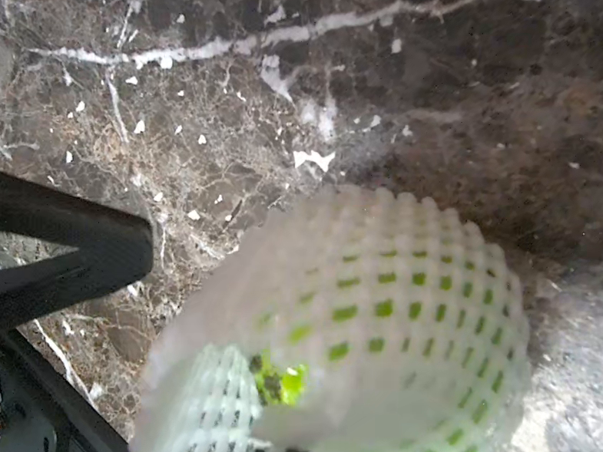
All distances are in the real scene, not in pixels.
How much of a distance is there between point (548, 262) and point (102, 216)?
0.411ft

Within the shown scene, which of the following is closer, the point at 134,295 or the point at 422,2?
the point at 422,2

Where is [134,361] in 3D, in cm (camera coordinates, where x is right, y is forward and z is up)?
(-9.3, 28.7, -6.9)

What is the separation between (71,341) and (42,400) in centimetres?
4.6

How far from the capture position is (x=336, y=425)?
4.52 inches

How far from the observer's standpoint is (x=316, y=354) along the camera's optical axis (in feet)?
0.37

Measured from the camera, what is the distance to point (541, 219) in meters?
0.16

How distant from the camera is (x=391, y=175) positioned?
0.597 ft

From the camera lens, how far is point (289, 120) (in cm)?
20.3

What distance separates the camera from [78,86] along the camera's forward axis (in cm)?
28.3

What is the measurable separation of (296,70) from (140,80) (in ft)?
0.32

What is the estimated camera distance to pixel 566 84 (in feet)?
0.48

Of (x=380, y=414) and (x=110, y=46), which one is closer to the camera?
(x=380, y=414)

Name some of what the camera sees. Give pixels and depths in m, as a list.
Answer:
- bumpy green custard apple [281, 383]: 0.114 m

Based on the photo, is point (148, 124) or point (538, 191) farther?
point (148, 124)

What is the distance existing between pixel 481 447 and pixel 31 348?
0.32 meters

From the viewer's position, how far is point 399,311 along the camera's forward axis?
0.12m

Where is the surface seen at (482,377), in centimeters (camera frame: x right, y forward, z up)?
(4.2, 12.9, -3.3)
